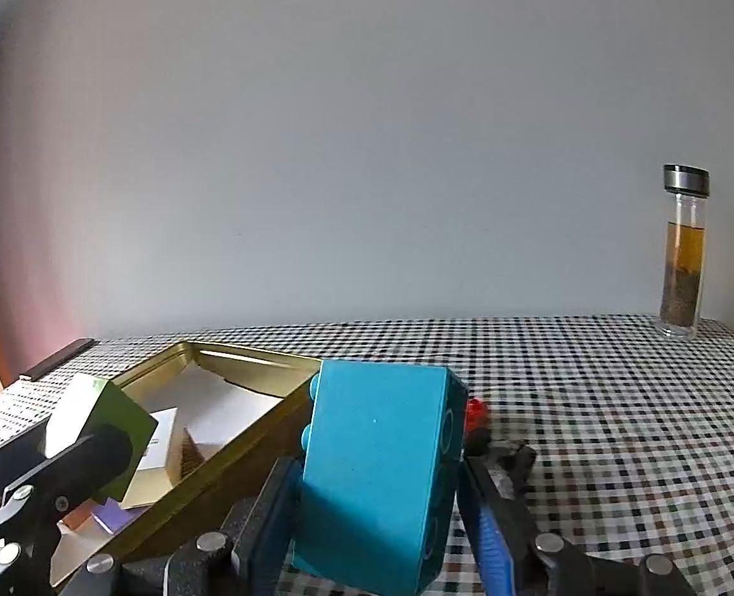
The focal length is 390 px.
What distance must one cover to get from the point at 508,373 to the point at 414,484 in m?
0.284

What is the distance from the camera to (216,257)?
0.555 metres

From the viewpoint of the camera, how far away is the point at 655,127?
37.8 cm

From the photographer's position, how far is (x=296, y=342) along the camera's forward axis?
1.573 feet

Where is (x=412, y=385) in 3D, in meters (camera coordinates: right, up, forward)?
(0.012, -0.022, 0.097)

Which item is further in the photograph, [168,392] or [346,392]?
[168,392]

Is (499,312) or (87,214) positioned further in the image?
(87,214)

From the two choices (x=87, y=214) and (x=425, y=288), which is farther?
(x=87, y=214)

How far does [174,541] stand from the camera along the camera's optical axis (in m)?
0.152

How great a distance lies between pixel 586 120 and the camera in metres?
0.403

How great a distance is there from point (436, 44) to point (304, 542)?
521 mm

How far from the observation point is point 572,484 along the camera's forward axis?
0.640ft

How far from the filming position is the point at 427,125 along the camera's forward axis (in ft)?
1.474

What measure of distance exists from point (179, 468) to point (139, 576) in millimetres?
167

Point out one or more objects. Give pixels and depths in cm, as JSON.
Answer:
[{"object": "bigger blue brick", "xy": [379, 480], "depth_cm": 9.0}, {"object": "checked tablecloth", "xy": [657, 448], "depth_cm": 20.7}]

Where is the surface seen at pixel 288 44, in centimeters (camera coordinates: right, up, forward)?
(-10.7, 35.5, 44.7)

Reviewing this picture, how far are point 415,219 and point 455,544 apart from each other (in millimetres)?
389

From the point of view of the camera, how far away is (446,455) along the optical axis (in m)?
0.093
